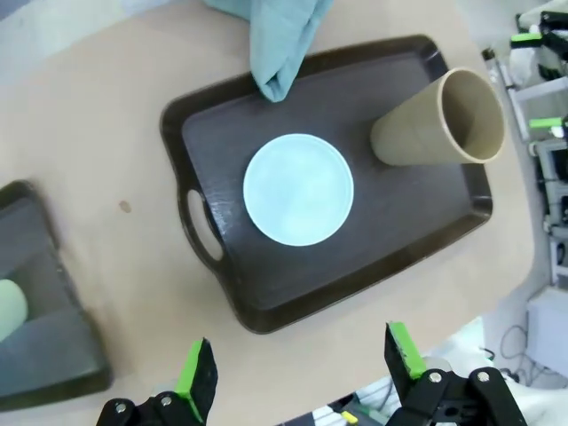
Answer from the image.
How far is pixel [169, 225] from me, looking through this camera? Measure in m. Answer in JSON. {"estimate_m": 0.356}
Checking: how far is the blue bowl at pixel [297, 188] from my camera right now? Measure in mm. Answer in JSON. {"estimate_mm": 345}
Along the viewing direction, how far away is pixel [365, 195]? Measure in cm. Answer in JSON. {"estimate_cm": 41.0}
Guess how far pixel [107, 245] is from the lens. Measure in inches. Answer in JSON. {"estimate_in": 13.3}
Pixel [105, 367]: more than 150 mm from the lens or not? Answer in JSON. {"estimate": true}
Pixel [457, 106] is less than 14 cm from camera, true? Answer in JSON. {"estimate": false}
